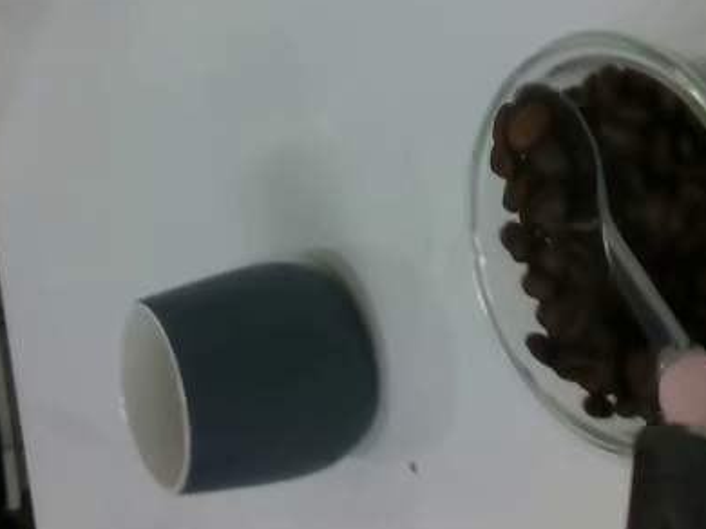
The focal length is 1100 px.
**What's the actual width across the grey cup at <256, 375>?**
That'd be about 11.2 cm.

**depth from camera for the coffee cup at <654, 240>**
The camera is 22.9 cm from the coffee cup at <654, 240>.

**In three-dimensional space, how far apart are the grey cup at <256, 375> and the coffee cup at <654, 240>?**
They're about 22.8 cm apart.

